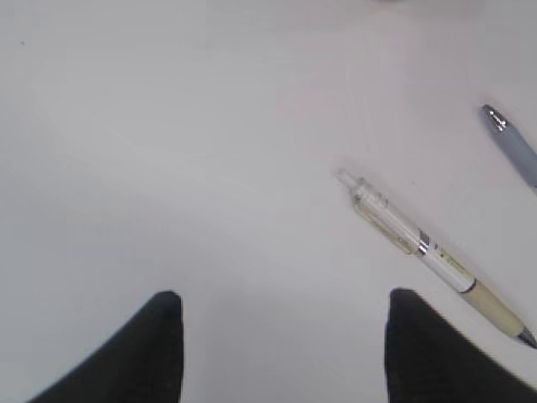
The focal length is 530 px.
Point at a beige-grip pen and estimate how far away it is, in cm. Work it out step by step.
Pixel: (370, 203)
Opposite edges: (338, 175), (532, 347)
Size in the image = √((532 − 338)² + (347 − 175)²) = 259 px
True size ≈ 14.7 cm
Depth = focal length × true size / size in the image = 530 × 14.7 / 259 = 30.1 cm
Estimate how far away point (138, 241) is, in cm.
27.6
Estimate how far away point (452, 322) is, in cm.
30.5
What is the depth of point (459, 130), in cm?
30.9
